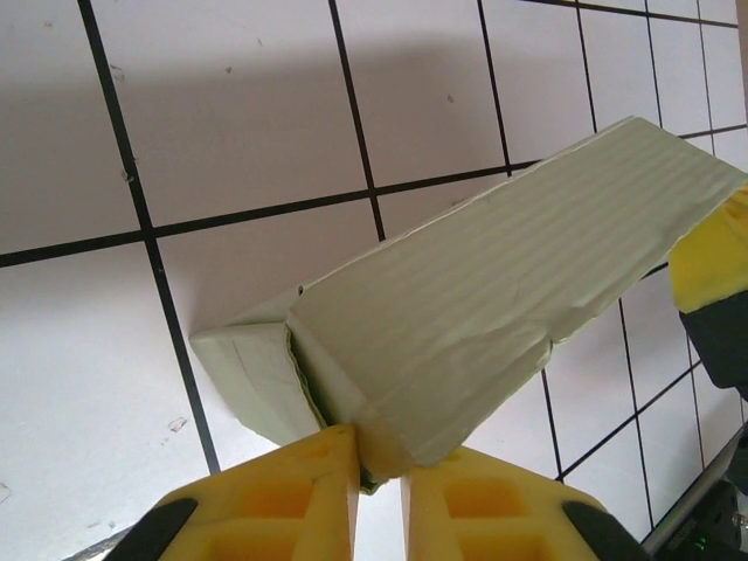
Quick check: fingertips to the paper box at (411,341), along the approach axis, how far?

0.9 centimeters

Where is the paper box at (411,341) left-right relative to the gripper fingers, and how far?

Right: 0.7 centimeters

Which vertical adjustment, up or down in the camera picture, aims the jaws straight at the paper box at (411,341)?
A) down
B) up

B

